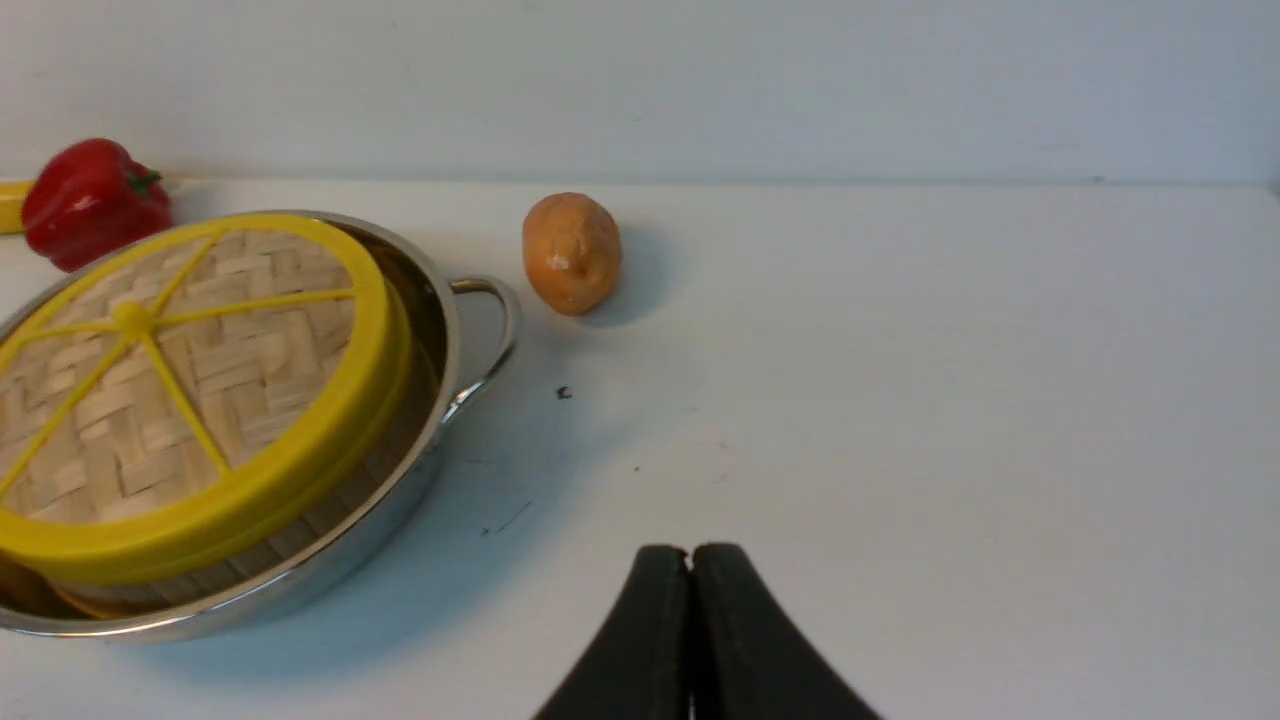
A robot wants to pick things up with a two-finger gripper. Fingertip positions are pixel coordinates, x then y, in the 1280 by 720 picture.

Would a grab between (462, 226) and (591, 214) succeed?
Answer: No

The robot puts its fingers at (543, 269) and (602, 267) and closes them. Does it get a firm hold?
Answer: No

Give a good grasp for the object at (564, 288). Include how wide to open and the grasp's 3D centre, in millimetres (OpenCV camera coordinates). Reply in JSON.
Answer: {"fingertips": [[512, 264], [636, 255]], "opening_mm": 78, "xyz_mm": [-53, -73, 568]}

